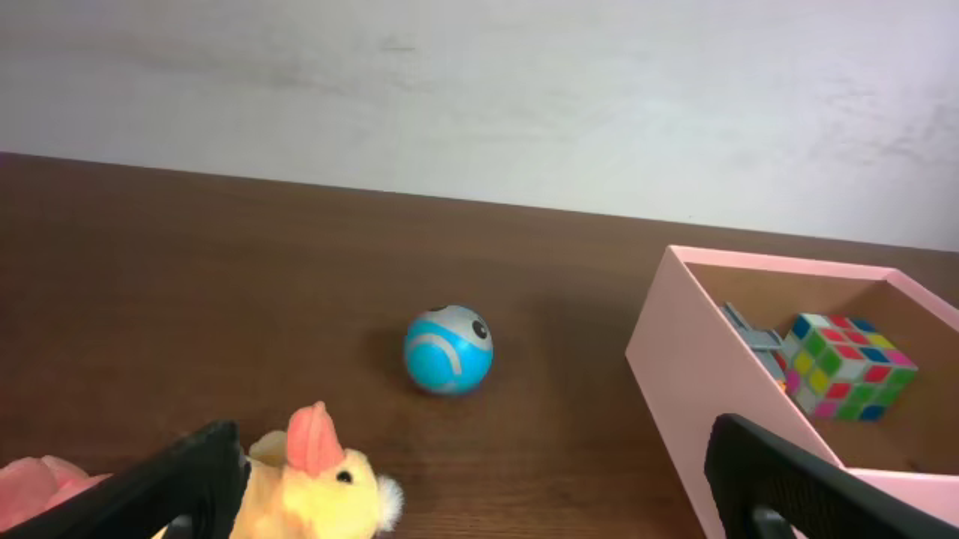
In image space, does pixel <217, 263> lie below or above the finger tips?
above
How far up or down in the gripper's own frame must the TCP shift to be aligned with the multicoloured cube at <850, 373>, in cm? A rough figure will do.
down: 14 centimeters
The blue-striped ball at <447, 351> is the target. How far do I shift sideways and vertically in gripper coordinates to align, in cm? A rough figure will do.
left: 2 centimeters, down: 10 centimeters
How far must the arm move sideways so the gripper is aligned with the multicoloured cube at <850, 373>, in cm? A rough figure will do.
right: 26 centimeters
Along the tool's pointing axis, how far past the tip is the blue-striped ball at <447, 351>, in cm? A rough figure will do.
17 centimeters
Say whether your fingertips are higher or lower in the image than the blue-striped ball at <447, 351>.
lower
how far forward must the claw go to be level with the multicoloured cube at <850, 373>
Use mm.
201 millimeters
